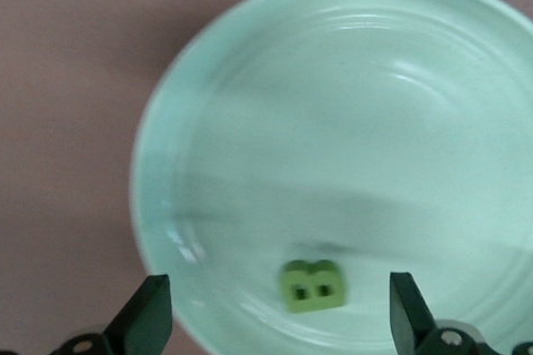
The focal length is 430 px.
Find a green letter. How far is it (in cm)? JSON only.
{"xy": [313, 285], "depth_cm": 20.5}
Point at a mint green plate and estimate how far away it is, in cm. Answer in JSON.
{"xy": [394, 117], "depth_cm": 18.9}
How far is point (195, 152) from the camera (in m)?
0.197
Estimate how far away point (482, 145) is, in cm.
18.7
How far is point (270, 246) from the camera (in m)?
0.209
